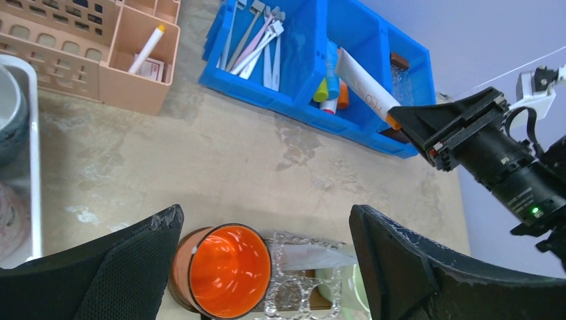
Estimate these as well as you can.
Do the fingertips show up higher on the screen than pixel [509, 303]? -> yes
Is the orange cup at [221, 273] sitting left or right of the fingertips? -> left
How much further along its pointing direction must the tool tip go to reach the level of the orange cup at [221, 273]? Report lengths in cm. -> around 5.3 cm
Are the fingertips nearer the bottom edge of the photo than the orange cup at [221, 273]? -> no
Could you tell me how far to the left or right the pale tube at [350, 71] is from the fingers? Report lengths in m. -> right: 0.106 m
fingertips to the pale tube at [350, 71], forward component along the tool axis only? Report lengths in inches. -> around 12.6 in
